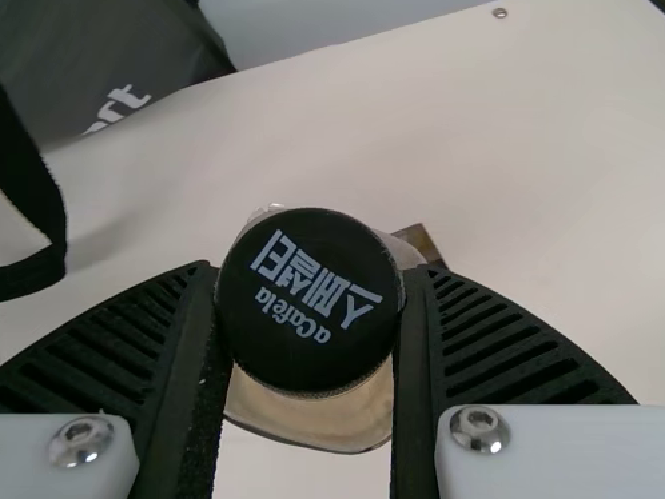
Taking depth into account, point (171, 91) and point (306, 128) are 12 cm apart.
In this image, the depth of point (608, 144) is roughly 43 cm.
Comparing point (617, 134) with point (589, 463), the nearer to the camera is point (589, 463).
The range from the camera to point (306, 26) is 69 cm.
Seen from the camera, point (171, 91) lies at a depth of 44 cm.
From the camera's viewpoint, the farther of point (306, 128) and point (34, 44) is point (306, 128).
distance from point (589, 463) to point (306, 26) is roughly 71 cm
